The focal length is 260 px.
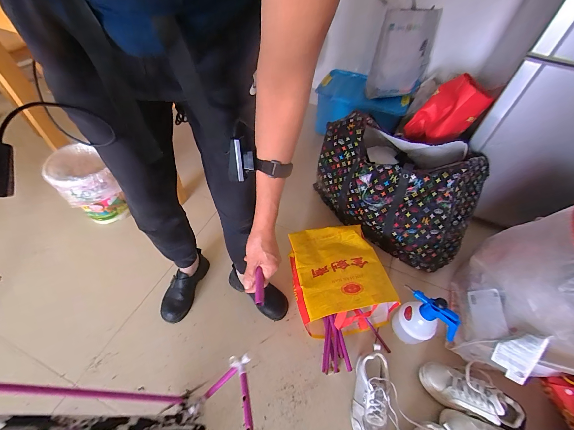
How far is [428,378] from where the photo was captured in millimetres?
831

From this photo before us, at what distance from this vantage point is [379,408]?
743mm

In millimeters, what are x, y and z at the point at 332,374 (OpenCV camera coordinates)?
(143, 505, 828)

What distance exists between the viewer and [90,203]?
1.037 meters

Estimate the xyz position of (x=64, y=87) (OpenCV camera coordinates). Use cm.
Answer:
(-35.7, -20.5, 41.9)

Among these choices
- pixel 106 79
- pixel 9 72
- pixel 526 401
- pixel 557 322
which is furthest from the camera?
pixel 9 72

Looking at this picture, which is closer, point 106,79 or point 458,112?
point 106,79

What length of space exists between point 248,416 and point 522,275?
83.4 cm

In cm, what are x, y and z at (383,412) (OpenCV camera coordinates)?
(27.4, 55.8, 73.8)

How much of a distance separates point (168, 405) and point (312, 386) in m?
0.430

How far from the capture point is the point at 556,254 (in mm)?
676

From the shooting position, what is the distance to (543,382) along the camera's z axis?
897 millimetres

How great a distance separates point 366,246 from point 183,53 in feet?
2.745

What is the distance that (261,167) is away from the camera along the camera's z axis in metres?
0.406

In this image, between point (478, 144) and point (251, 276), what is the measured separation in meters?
1.242

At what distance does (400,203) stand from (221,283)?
0.764 metres

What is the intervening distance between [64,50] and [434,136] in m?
1.251

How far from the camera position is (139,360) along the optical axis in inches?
32.81

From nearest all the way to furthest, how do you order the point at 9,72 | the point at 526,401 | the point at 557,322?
the point at 557,322 < the point at 526,401 < the point at 9,72

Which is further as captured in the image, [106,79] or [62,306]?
[62,306]

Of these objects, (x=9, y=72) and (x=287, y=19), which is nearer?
(x=287, y=19)

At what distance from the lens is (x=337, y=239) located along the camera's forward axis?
1031 mm

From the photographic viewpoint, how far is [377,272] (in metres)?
0.894
